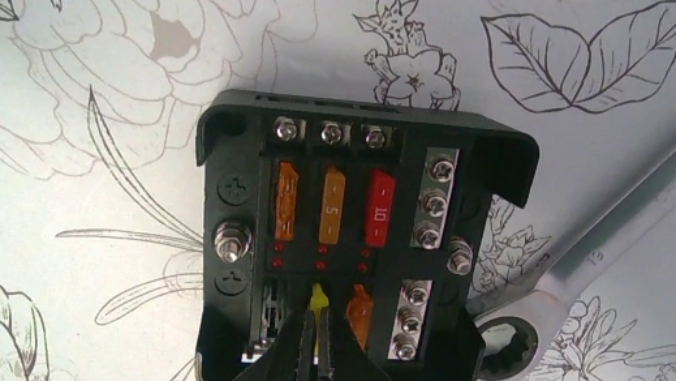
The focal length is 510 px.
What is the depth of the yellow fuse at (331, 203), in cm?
14.5
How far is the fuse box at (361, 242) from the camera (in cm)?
16.0
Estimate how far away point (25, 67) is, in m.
0.14
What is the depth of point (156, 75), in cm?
14.7
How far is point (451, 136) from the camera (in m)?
0.14
